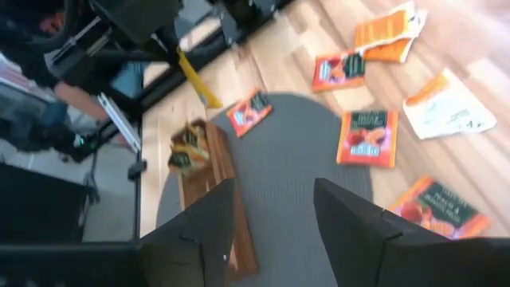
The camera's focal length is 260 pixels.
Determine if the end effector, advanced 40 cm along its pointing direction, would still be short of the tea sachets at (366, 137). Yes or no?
No.
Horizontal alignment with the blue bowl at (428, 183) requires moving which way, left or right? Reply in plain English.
I don't see any blue bowl in this image.
